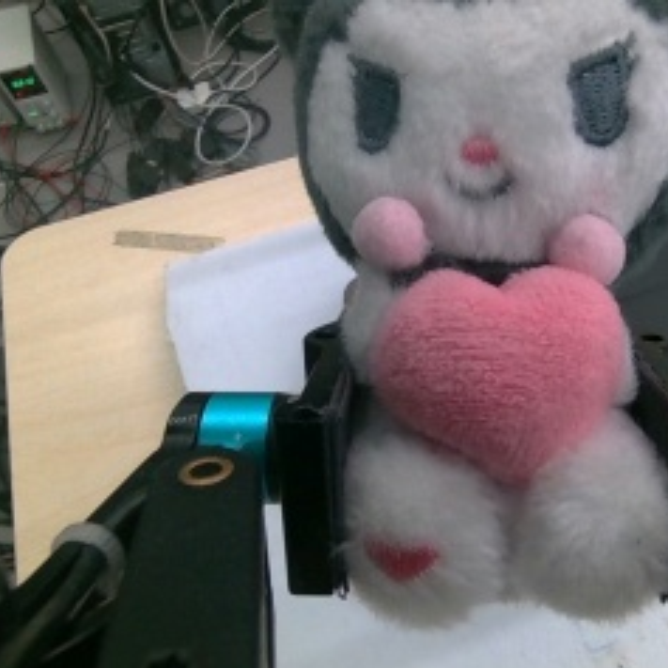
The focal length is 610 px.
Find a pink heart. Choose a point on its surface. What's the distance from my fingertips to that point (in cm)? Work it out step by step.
Where the fingertips would meet: pixel (475, 378), depth ≈ 11.4 cm
Pink heart: pixel (500, 359), depth ≈ 5.6 cm
Forward = object depth - fingertip depth = 5.6 - 11.4 = -5.8 cm
Right of the fingertips ≈ -0.2 cm
Down from the fingertips ≈ -0.5 cm
Distance = √(forward² + right² + down²) = √((-5.8)² + (-0.2)² + (-0.5)²) = 5.8 cm
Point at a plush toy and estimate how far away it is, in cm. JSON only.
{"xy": [508, 133], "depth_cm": 6.3}
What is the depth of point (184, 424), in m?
0.080
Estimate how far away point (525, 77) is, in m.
0.061
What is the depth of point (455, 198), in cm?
6.5
